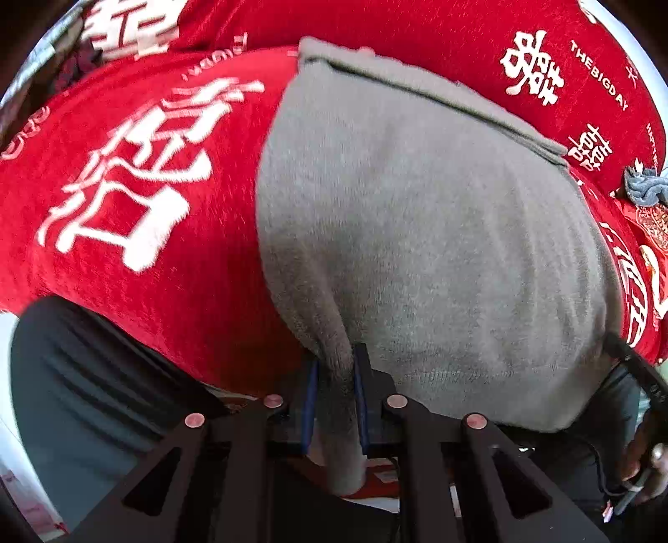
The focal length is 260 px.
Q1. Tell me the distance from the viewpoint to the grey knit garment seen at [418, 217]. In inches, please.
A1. Close to 5.3 in.

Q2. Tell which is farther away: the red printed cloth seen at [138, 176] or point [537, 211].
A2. I'd go with point [537, 211].

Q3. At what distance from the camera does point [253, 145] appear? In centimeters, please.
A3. Looks like 12.9 cm.

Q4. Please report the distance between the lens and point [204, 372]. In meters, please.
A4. Roughly 0.099 m from the viewpoint.

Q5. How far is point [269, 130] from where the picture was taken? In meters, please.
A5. 0.135 m or so.

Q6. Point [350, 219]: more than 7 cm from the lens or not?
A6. yes

